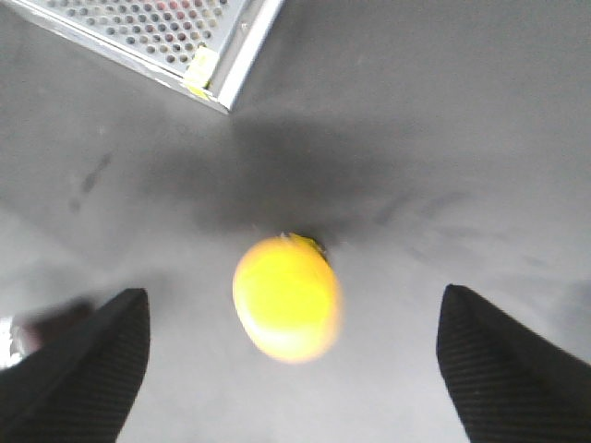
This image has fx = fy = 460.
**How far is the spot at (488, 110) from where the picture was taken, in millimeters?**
240 millimeters

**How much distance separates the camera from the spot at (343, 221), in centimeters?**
24.0 centimeters

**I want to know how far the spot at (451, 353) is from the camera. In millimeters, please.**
113 millimeters

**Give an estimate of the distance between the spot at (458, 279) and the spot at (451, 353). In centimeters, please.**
13.1 centimeters

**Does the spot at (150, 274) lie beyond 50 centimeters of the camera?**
no

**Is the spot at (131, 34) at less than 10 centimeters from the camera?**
no

